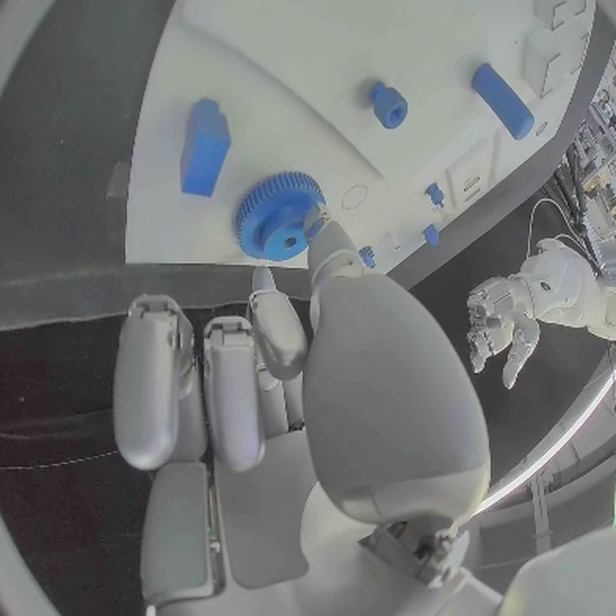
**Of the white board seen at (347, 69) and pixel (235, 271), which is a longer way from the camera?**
pixel (235, 271)

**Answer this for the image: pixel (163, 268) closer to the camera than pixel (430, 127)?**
nope

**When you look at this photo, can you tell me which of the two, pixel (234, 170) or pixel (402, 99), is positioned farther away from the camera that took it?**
pixel (234, 170)

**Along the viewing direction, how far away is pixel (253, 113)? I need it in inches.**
2.9

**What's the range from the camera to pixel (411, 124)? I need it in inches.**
3.7

